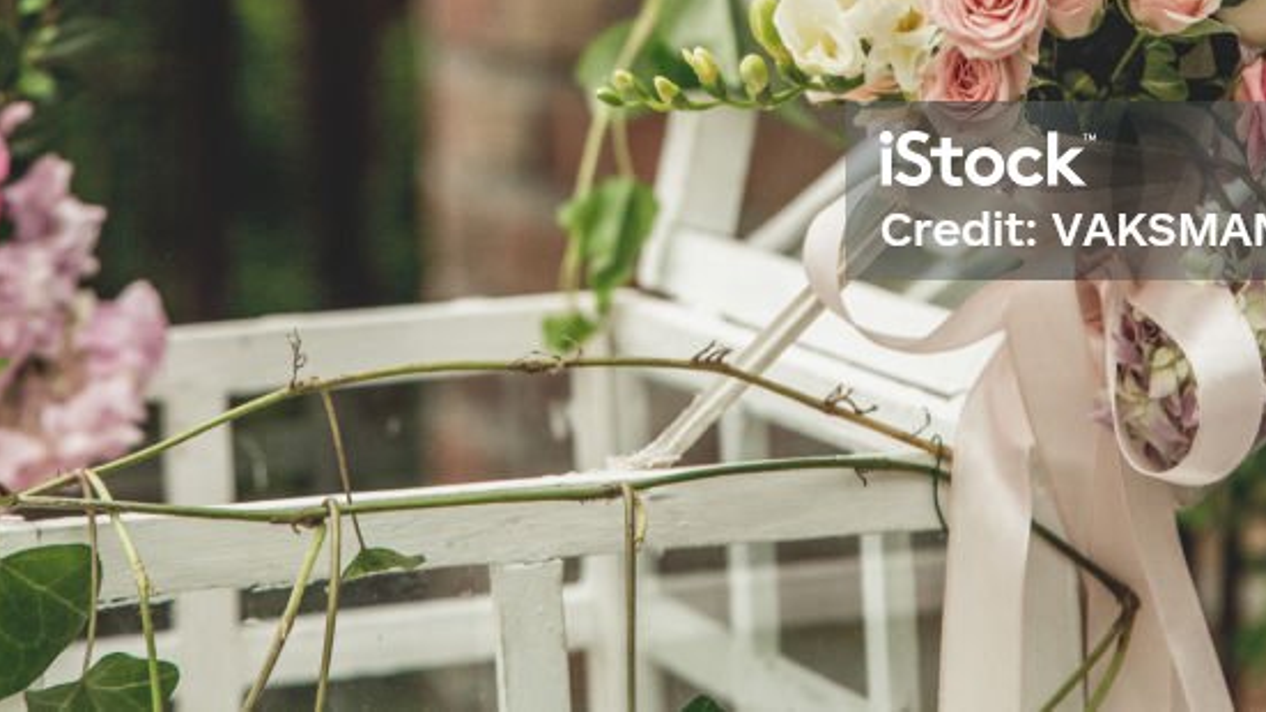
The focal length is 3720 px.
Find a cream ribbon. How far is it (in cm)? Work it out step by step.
Position in the image: (1078, 471)
Opposite edges: (1025, 283), (1133, 710)
Size in pixels = sqrt((1133 - 1025)^2 + (710 - 283)^2) = 440 px
Physical size: about 12.0 cm
Depth = focal length * physical size / size in pixels = 3720 * 12.0 / 440 = 101.5 cm
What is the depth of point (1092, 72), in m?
0.991
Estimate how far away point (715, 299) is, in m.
1.207
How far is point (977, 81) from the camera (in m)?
0.968
